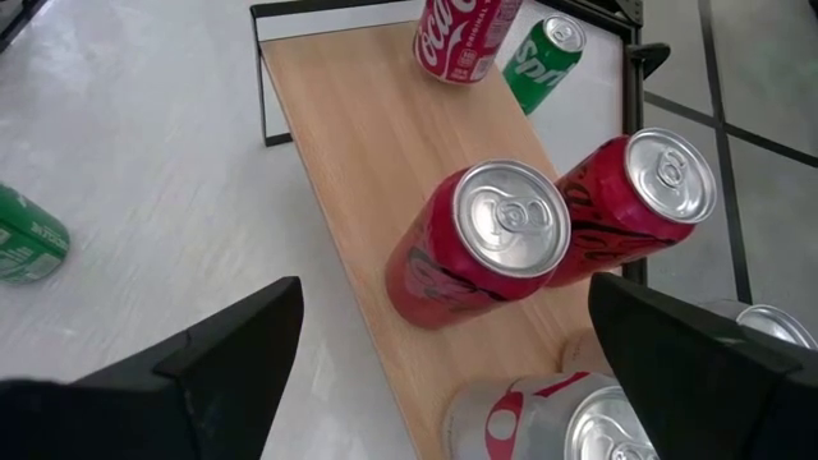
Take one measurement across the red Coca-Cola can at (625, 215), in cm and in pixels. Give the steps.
Real size ≈ 6.3 cm
Endpoints: (600, 147), (640, 256)
Size in the image = sqrt((640 - 600)^2 + (256 - 147)^2) = 116 px
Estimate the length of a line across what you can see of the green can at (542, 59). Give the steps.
Real size ≈ 6.1 cm
Endpoints: (523, 41), (562, 78)
Size in the image = sqrt((562 - 523)^2 + (78 - 41)^2) = 54 px
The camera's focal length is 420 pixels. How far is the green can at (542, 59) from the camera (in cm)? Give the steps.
Distance = focal length * real size / size in the image = 420 * 6.1 / 54 = 47.4 cm
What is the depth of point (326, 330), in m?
0.406
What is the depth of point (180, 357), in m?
0.065
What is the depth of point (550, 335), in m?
0.302
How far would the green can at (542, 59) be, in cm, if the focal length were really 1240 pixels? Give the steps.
Distance = focal length * real size / size in the image = 1240 * 6.1 / 54 = 140.1 cm
